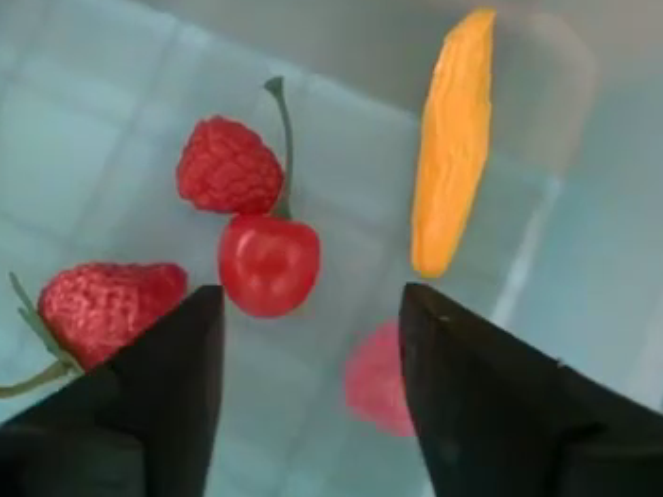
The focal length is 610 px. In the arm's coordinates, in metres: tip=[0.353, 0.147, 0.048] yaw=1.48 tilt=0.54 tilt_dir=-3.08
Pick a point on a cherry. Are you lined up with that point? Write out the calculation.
Cherry: pixel (269, 263)
Going straight down, the gripper lands at: (317, 316)
Error right in the picture ≈ -0.010 m
Error up in the picture ≈ 0.012 m
Picture right, in the arm's axes = (cos(yaw), sin(yaw)) = (cos(1.48), sin(1.48)) = (0.091, 0.996)
Picture up, in the arm's axes = (-sin(yaw), cos(yaw)) = (-0.996, 0.091)
Move = error right × picture right + error up × picture up = -0.010 × (0.091, 0.996) + 0.012 × (-0.996, 0.091) = (-0.013, -0.009) m
Target = tip + move = (0.353, 0.147) + (-0.013, -0.009) = (0.340, 0.138) m
Distance to move = √((-0.013)² + (-0.009)²) = 0.016 m
Lined up (within 0.02 m)? 0.016 < 0.02, so yes
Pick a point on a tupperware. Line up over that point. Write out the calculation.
Tupperware: pixel (633, 240)
Going straight down, the gripper lands at: (317, 316)
Error right in the picture ≈ 0.080 m
Error up in the picture ≈ 0.019 m
Picture right, in the arm's axes = (cos(yaw), sin(yaw)) = (cos(1.48), sin(1.48)) = (0.091, 0.996)
Picture up, in the arm's axes = (-sin(yaw), cos(yaw)) = (-0.996, 0.091)
Move = error right × picture right + error up × picture up = 0.080 × (0.091, 0.996) + 0.019 × (-0.996, 0.091) = (-0.012, 0.081) m
Target = tip + move = (0.353, 0.147) + (-0.012, 0.081) = (0.341, 0.228) m
Distance to move = √((-0.012)² + 0.081²) = 0.082 m
Already lined up (within 0.02 m)? 0.082 ≥ 0.02, so no
